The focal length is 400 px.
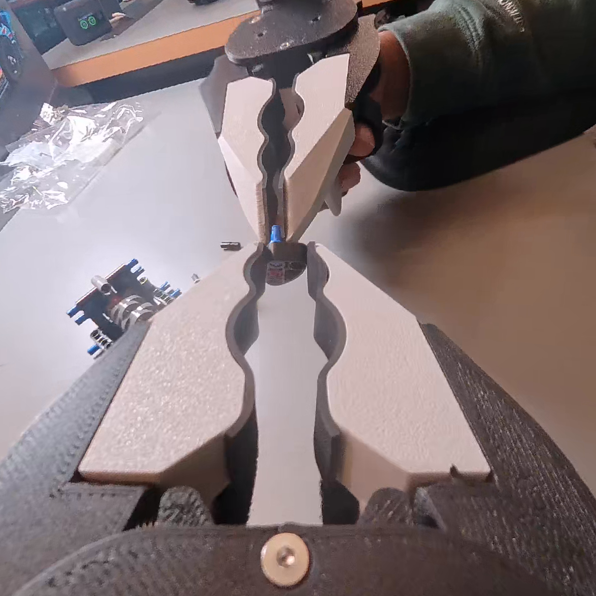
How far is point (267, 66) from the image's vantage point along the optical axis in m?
0.204

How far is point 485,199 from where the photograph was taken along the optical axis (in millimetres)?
280

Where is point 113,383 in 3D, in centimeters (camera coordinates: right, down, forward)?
(-3.7, 1.7, 7.9)

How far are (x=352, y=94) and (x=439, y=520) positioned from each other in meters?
0.163

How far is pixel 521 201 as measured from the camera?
0.271 meters

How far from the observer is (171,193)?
0.397 m

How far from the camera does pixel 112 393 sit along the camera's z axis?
77mm

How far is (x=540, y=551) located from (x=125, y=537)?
56 mm

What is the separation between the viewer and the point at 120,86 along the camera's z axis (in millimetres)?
659

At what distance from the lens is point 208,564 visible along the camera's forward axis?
0.051 metres

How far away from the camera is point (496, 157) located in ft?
0.968

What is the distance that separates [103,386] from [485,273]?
0.727 ft

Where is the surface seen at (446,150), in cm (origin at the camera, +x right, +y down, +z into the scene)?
(11.0, -11.0, 29.8)

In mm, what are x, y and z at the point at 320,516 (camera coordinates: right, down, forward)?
(10, 94, 177)

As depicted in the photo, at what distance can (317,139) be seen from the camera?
0.527ft
